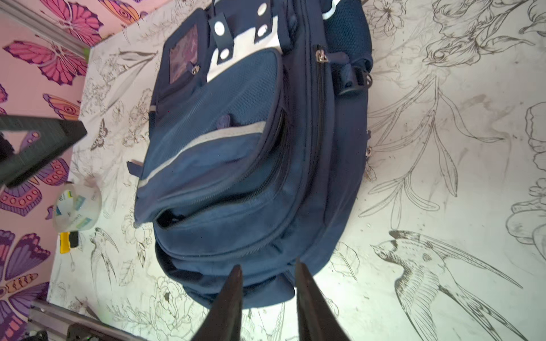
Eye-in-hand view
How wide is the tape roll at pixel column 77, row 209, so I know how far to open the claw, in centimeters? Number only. 11.1
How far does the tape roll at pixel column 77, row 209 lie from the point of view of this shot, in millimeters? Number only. 429
